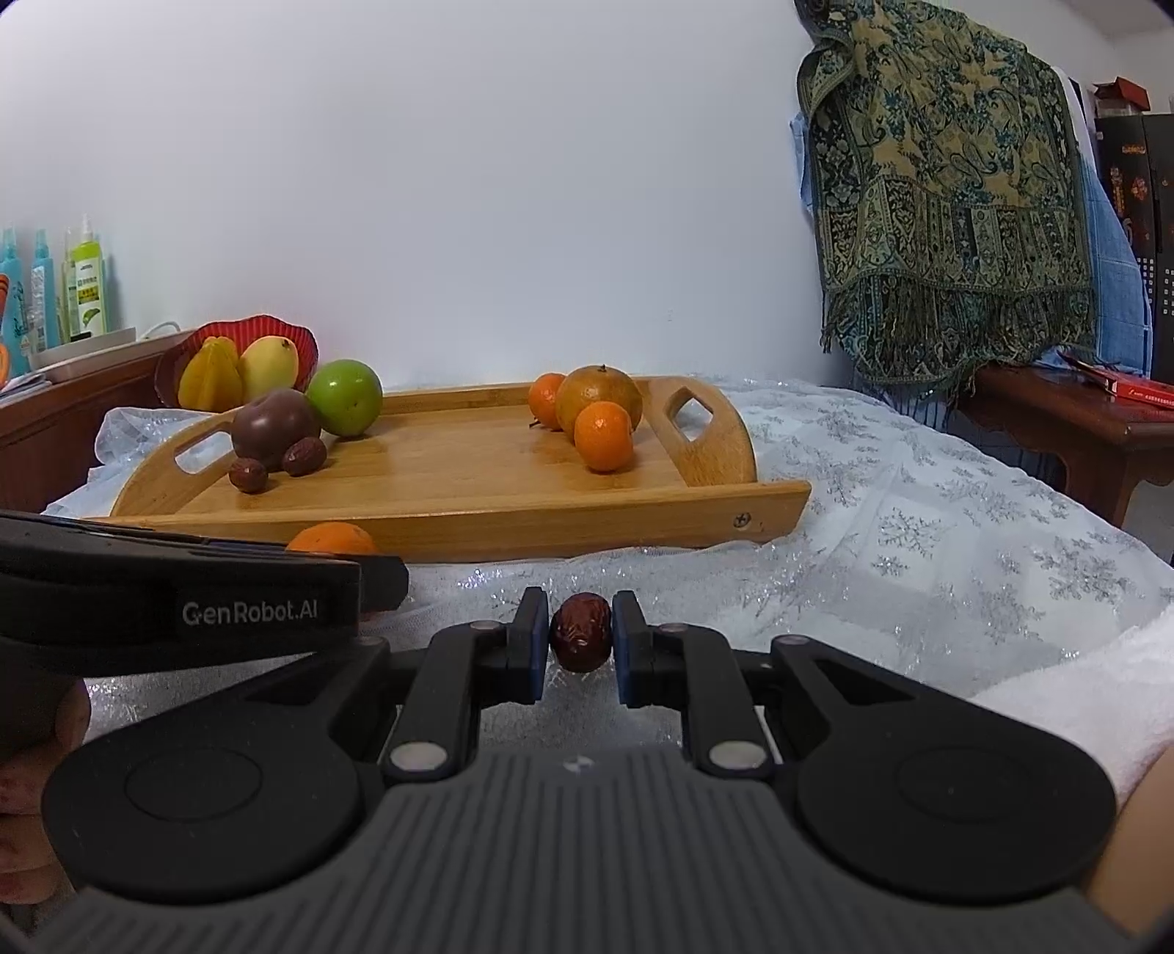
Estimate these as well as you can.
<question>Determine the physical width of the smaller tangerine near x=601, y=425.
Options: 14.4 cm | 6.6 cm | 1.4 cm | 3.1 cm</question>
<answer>3.1 cm</answer>
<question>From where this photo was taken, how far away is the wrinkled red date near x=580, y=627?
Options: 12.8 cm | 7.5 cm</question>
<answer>12.8 cm</answer>
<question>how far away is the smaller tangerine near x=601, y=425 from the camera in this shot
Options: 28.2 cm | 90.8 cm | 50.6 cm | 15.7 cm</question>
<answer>28.2 cm</answer>
